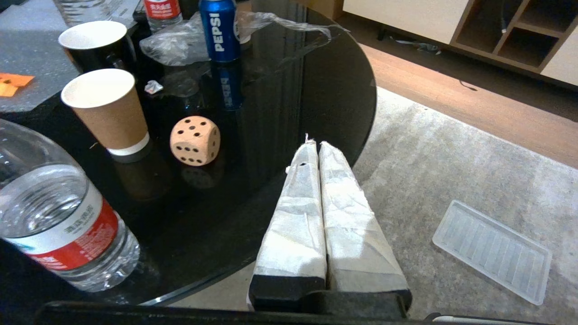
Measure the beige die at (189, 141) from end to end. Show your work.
Physical size ≈ 6.4 cm
Opposite edges: (170, 141), (220, 141)
Size in pixels = 220 - 170 = 50 px
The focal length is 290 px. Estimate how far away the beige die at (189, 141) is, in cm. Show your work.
Distance = focal length × physical size / size in pixels = 290 × 6.4 / 50 = 37.1 cm
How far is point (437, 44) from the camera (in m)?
1.46
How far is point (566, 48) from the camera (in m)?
1.10
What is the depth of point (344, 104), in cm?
49.0
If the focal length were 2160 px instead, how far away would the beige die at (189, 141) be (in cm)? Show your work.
Distance = focal length × physical size / size in pixels = 2160 × 6.4 / 50 = 276.5 cm
